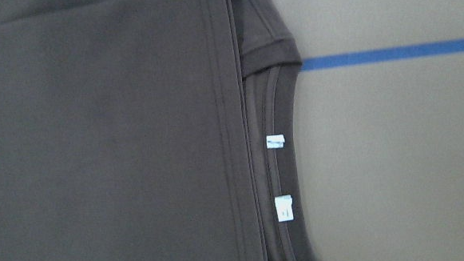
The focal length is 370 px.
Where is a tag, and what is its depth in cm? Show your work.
Location: (283, 202)
Edges: (283, 195), (286, 220)
Size in the image = √((286 − 283)² + (220 − 195)²) = 25 px
Real size ≈ 2.0 cm
Depth = focal length × real size / size in the image = 370 × 2.0 / 25 = 29.6 cm
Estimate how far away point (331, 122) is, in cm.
28.6
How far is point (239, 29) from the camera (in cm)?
28.8
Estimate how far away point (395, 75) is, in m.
0.278
